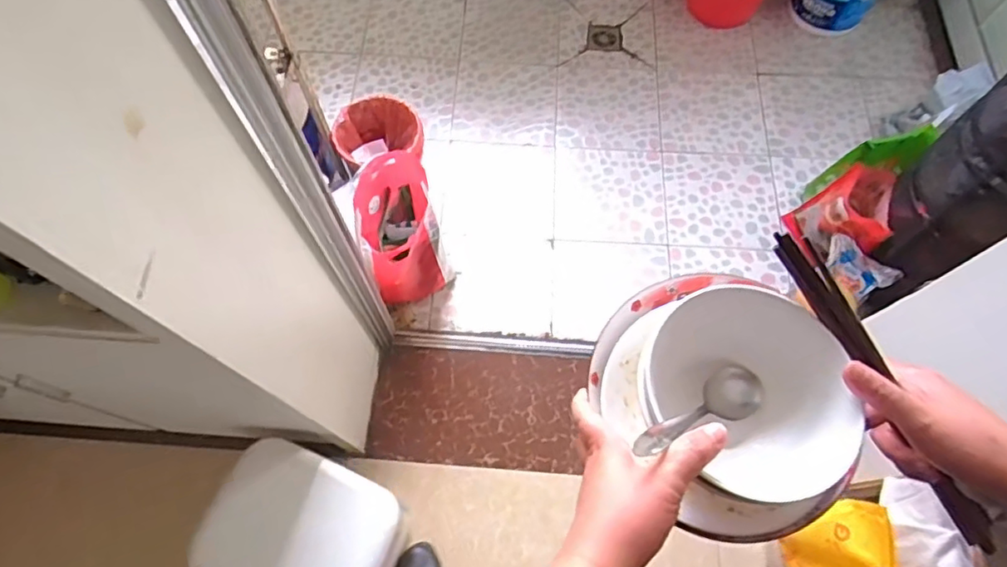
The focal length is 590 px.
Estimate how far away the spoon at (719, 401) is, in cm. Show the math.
Opposite edges: (634, 442), (764, 389)
Real span across the line of sight ≈ 9.4 cm
Span in pixels = √((764 - 634)² + (442 - 389)²) = 140 px
Depth = focal length × real span / span in pixels = 590 × 9.4 / 140 = 39.6 cm
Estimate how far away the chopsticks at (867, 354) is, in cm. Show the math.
Opposite edges: (779, 233), (991, 554)
Real span across the line of sight ≈ 26.3 cm
Span in pixels = √((991 - 779)² + (554 - 233)²) = 385 px
Depth = focal length × real span / span in pixels = 590 × 26.3 / 385 = 40.3 cm
